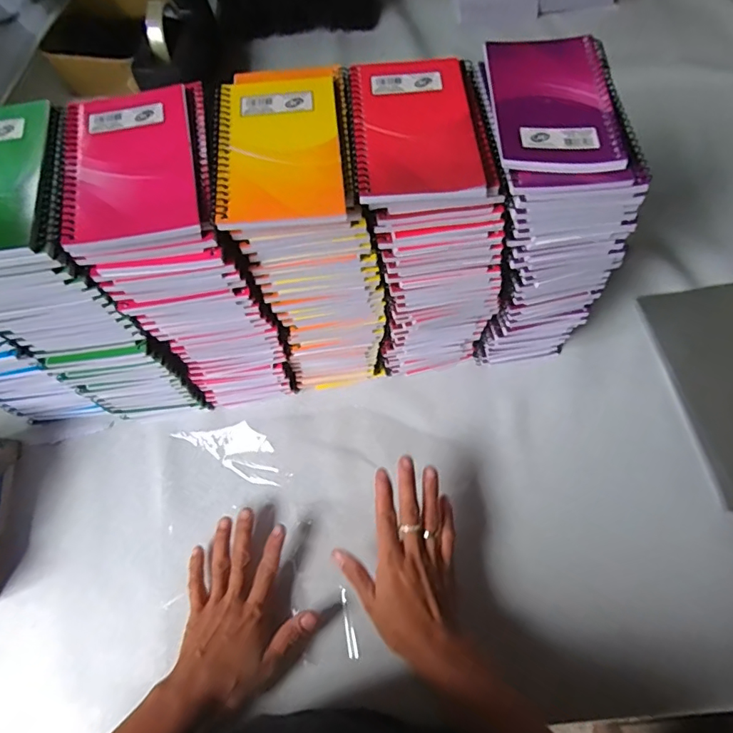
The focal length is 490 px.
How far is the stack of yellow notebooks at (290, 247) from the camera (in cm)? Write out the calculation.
Edge pixels: (257, 72), (326, 388)
Real size ≈ 30.2 cm
Apparent size = √((326 - 257)² + (388 - 72)²) = 323 px
Depth = focal length · real size / apparent size = 490 · 30.2 / 323 = 45.8 cm
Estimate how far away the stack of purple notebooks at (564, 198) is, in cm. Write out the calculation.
Edge pixels: (560, 38), (558, 352)
Real size ≈ 29.8 cm
Apparent size = √((560 - 558)² + (352 - 38)²) = 314 px
Depth = focal length · real size / apparent size = 490 · 29.8 / 314 = 46.5 cm
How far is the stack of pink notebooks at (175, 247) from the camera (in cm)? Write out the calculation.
Edge pixels: (111, 97), (212, 407)
Real size ≈ 29.7 cm
Apparent size = √((212 - 111)² + (407 - 97)²) = 326 px
Depth = focal length · real size / apparent size = 490 · 29.7 / 326 = 44.6 cm
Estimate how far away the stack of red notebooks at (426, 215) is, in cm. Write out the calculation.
Edge pixels: (412, 62), (454, 364)
Real size ≈ 28.8 cm
Apparent size = √((454 - 412)² + (364 - 62)²) = 305 px
Depth = focal length · real size / apparent size = 490 · 28.8 / 305 = 46.3 cm
